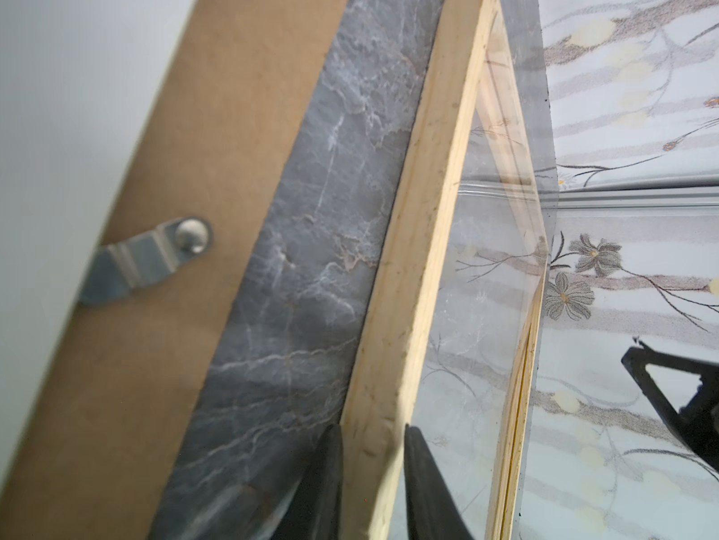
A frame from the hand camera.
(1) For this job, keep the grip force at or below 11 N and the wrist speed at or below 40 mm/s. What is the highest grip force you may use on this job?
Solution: The highest grip force I may use is 11 N.
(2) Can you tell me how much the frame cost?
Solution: No, I can't tell its price from the photo.
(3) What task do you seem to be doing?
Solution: Handling or assembling a picture frame.
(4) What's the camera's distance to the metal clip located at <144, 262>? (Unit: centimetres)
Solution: 5.4 centimetres
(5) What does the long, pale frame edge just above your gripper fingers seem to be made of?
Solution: It seems to be made of light-coloured wood.
